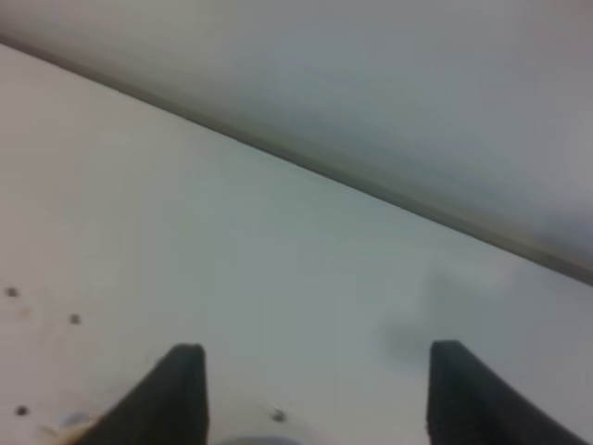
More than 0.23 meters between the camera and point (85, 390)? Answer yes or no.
yes
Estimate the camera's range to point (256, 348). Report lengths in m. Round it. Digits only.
0.42
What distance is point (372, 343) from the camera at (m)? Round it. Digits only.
0.43
